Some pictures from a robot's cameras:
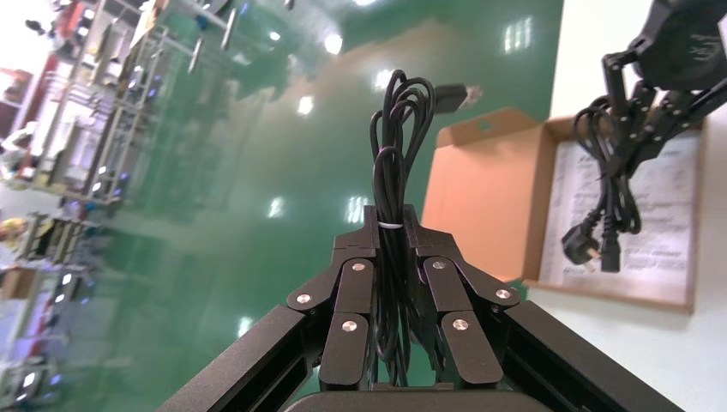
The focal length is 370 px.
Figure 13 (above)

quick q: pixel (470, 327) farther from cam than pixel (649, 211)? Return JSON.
{"answer": false}

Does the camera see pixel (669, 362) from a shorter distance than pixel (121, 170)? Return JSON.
{"answer": true}

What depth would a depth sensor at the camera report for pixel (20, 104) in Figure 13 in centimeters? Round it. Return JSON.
{"answer_cm": 339}

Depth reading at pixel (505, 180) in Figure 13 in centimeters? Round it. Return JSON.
{"answer_cm": 55}

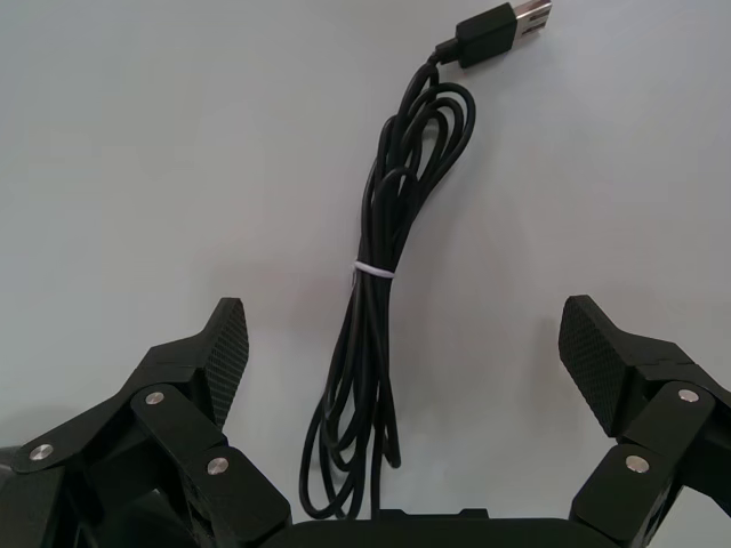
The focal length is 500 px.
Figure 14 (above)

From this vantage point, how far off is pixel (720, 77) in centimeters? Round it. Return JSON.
{"answer_cm": 16}

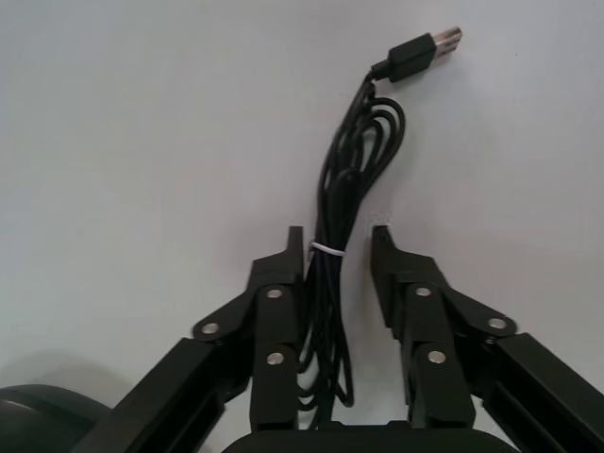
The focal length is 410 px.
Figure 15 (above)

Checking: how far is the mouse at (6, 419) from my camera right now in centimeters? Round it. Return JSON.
{"answer_cm": 17}

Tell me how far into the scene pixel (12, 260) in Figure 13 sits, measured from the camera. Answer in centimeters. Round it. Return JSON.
{"answer_cm": 336}

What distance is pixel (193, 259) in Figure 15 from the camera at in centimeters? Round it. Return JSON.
{"answer_cm": 17}

